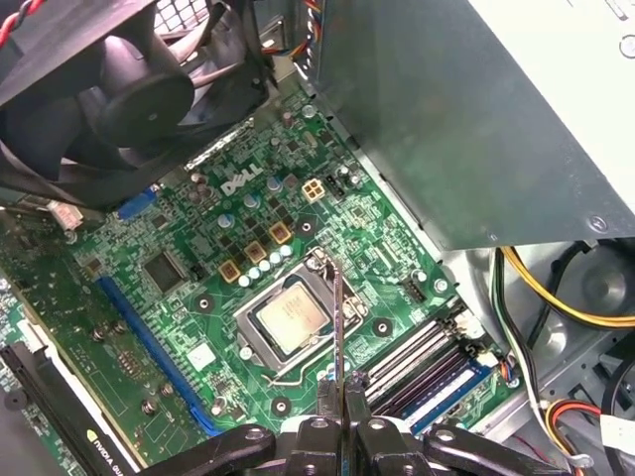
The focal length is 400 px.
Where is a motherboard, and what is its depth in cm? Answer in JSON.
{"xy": [186, 304], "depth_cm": 23.0}
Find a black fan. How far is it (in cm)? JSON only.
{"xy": [104, 109], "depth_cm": 12.3}
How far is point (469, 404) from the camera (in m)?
0.233
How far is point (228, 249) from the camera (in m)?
0.233
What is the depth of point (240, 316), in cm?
22.5
